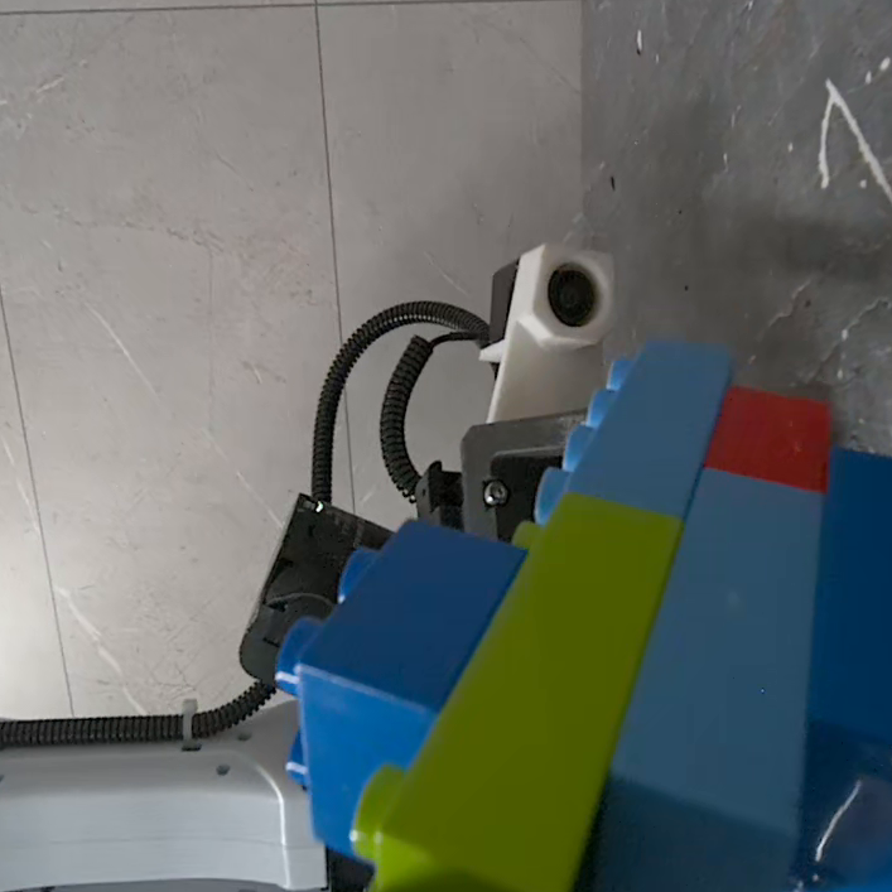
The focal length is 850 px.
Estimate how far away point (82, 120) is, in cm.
57.9
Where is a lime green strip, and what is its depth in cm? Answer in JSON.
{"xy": [520, 782], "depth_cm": 8.2}
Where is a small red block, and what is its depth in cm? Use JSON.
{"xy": [768, 443], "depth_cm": 13.6}
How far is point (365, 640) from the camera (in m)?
0.107
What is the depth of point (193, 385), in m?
0.627
